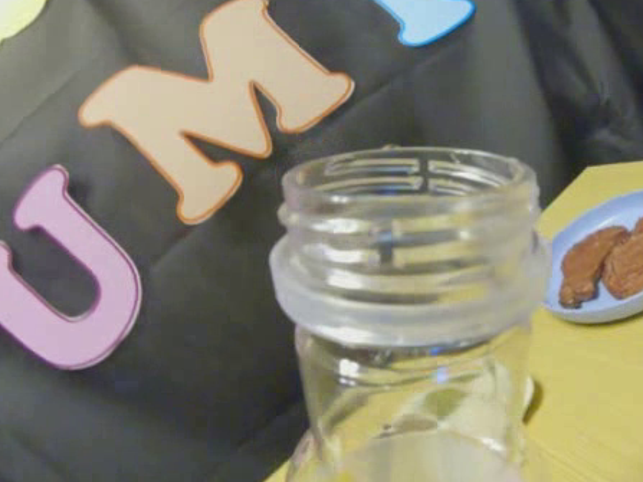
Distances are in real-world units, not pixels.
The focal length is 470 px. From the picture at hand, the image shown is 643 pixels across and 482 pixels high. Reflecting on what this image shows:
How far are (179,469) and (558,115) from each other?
0.940 metres

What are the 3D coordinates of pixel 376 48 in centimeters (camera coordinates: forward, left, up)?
(72.4, -7.0, 37.0)

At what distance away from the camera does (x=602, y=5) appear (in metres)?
0.758

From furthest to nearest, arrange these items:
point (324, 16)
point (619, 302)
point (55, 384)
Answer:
point (324, 16) → point (55, 384) → point (619, 302)

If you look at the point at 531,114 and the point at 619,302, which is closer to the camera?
the point at 619,302

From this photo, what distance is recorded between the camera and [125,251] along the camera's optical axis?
0.661 m

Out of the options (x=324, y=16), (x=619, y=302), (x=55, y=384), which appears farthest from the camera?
(x=324, y=16)

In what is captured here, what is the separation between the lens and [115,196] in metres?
0.666

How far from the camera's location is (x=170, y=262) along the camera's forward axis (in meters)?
0.668

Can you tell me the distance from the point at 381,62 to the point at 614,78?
45.5cm

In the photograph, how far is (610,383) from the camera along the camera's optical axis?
0.924 feet

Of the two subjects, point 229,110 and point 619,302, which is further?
point 229,110

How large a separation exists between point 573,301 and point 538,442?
0.157m

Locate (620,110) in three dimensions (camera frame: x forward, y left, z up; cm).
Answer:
(75.0, -54.3, 32.3)

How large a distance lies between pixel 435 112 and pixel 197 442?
69.6cm

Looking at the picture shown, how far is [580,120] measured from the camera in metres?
0.760

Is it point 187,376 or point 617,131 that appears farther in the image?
point 617,131

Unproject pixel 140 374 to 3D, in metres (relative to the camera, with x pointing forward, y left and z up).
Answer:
(0.649, 0.281, -0.211)

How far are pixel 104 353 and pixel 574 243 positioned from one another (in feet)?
2.158

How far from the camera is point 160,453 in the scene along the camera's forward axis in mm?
640

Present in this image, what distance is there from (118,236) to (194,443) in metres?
0.373

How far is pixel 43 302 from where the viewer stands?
2.103 feet

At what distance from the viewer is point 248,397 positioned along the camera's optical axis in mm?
665
